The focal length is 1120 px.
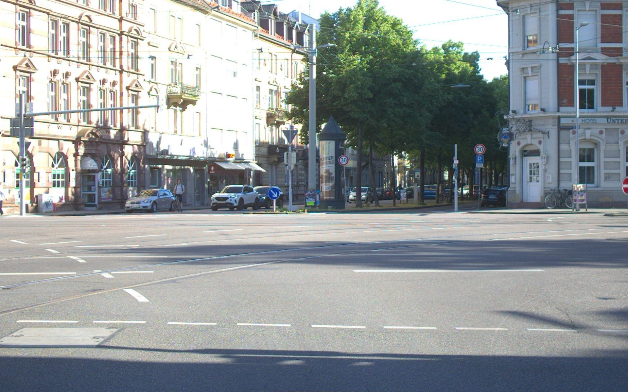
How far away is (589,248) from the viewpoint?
22280 mm

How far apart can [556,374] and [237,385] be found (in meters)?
2.52

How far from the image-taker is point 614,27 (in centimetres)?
5746

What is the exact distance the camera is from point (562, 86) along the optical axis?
2267 inches

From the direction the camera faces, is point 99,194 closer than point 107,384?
No

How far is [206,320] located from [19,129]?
5104cm

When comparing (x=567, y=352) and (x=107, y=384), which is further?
(x=567, y=352)

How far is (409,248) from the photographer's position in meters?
21.8

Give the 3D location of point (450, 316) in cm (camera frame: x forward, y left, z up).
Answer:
(1194, -148, -132)

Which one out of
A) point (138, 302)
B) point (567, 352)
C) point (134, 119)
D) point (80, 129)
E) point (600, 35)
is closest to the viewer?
point (567, 352)

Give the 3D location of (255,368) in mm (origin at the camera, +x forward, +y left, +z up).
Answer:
(8560, 429, -1340)

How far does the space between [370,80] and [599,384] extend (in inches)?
2295

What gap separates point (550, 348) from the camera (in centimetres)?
987

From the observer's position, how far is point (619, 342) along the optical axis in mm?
10293

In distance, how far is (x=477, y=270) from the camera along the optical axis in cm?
1729

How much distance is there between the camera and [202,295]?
1350cm

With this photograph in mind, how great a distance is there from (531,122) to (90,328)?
5069 centimetres

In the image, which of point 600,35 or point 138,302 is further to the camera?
point 600,35

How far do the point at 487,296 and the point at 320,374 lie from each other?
5838mm

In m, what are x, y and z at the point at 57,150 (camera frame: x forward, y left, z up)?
(64.05, 14.57, 2.35)

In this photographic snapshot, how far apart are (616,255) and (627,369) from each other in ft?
39.7

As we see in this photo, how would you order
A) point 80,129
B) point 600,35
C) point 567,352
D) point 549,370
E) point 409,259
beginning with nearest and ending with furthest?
point 549,370, point 567,352, point 409,259, point 600,35, point 80,129

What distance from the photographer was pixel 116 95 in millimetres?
71809
